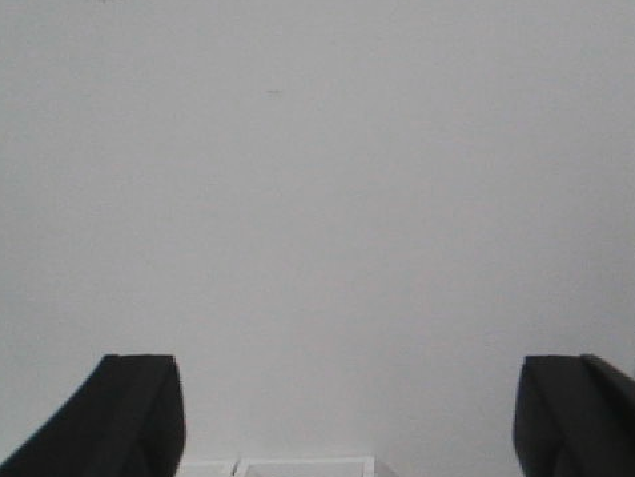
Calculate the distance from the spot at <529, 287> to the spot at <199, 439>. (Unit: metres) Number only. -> 0.417
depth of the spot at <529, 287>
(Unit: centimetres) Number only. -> 71.1
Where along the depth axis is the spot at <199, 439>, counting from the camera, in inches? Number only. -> 30.7
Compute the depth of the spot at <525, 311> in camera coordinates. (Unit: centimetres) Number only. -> 71.5
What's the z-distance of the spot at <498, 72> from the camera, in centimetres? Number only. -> 68.1
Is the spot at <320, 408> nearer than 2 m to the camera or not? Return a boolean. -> True
